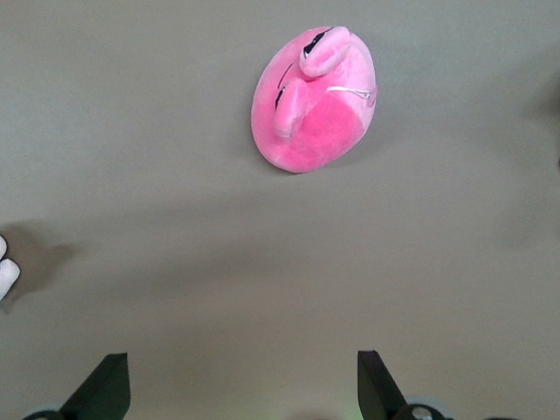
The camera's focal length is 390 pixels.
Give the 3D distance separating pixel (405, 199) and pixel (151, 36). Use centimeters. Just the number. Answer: 45.8
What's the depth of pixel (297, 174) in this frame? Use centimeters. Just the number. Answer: 61.0
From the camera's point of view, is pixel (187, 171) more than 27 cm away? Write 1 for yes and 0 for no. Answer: 1
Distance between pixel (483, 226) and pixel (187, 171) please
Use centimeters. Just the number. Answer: 47.4
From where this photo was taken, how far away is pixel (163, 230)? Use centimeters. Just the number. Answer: 63.5
